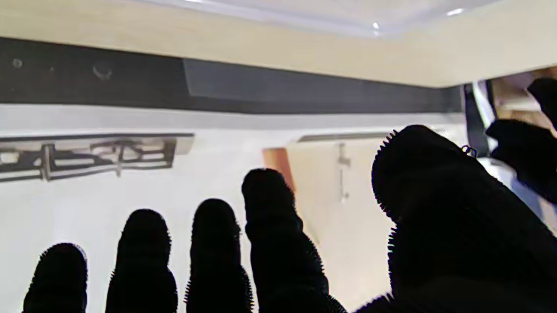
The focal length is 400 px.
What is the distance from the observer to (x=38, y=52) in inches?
14.94

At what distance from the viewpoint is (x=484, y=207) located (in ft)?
0.24

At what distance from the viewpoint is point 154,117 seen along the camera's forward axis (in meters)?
0.47

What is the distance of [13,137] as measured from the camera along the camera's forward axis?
35.7cm

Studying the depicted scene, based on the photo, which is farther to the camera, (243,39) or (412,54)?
(412,54)

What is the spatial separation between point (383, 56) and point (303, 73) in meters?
0.13

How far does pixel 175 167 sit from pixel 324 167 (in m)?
0.28

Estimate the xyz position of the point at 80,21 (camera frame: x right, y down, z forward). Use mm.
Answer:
(-180, -122, 339)

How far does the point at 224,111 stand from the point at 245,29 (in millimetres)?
158

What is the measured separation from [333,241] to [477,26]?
0.37m

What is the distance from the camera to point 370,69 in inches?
26.82

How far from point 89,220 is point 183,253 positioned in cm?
12.2

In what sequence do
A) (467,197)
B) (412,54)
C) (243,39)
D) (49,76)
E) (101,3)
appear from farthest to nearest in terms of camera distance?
1. (412,54)
2. (243,39)
3. (49,76)
4. (101,3)
5. (467,197)

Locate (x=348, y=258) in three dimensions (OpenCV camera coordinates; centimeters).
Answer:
(11.1, 16.4, 70.0)

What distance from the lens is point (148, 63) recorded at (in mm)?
477

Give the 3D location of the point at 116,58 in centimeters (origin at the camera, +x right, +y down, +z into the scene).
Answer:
(-18.9, -11.4, 44.5)

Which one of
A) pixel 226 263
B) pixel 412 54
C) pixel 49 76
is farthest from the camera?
pixel 412 54

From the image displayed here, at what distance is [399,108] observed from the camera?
0.82 meters

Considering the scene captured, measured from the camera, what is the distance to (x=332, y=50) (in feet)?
1.78

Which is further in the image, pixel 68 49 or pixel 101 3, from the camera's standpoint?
pixel 68 49

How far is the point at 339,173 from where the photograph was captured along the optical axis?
707 millimetres

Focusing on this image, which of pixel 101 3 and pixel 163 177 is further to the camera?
pixel 163 177

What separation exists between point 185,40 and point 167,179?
165mm
